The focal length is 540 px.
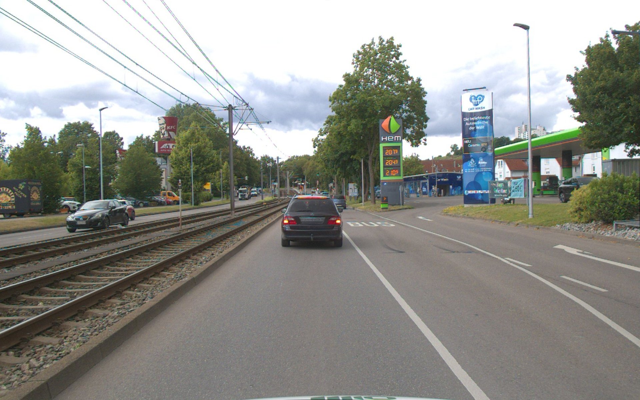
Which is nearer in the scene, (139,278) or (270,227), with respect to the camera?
(139,278)

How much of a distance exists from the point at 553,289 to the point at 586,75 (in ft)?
61.1

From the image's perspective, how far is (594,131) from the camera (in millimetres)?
24606

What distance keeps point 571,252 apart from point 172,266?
9.62m

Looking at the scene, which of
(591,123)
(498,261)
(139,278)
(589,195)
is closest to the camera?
(139,278)

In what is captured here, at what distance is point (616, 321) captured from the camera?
6.61 m

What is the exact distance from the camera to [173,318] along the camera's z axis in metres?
6.78

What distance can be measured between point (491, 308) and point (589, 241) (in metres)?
10.0

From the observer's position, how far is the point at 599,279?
970cm

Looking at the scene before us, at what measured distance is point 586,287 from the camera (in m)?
9.10

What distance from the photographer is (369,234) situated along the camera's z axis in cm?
2147

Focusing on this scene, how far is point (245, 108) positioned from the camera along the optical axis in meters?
36.7

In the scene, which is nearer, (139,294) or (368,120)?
(139,294)

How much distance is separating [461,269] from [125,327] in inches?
291

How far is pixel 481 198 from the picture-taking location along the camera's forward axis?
36.0 metres

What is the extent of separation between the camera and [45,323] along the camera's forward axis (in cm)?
578

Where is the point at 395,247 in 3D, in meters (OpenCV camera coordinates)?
(2.10, 1.44, 16.15)

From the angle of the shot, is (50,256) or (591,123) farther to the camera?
(591,123)

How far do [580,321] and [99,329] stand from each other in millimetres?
5674

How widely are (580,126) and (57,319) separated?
2641cm

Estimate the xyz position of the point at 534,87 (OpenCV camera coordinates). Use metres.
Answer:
(8.88, -4.41, 22.80)

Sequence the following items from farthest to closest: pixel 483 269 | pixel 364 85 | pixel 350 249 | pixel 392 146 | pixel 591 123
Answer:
1. pixel 364 85
2. pixel 392 146
3. pixel 591 123
4. pixel 350 249
5. pixel 483 269

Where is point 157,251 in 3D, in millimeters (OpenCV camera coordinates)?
(-4619, 1429, 14848)
